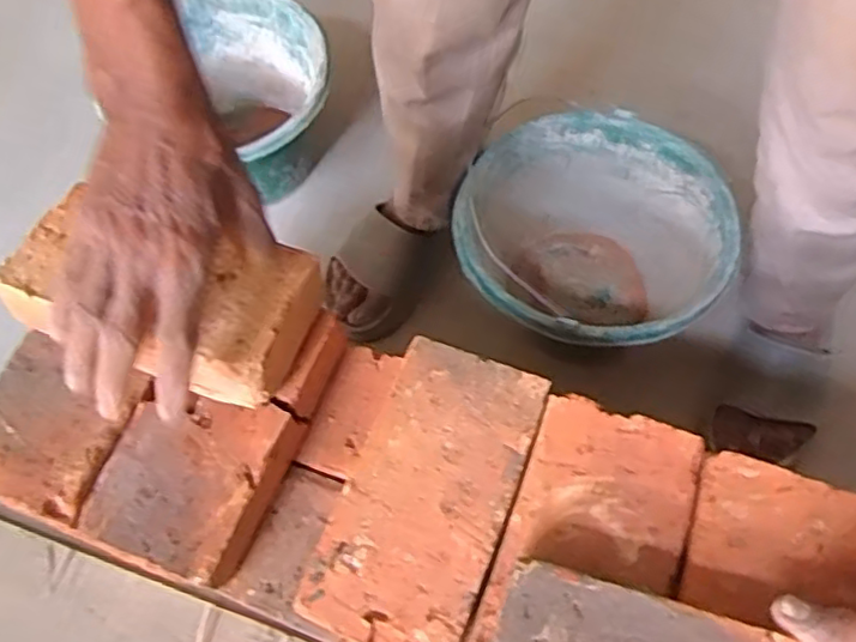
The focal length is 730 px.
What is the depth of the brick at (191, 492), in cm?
48.4
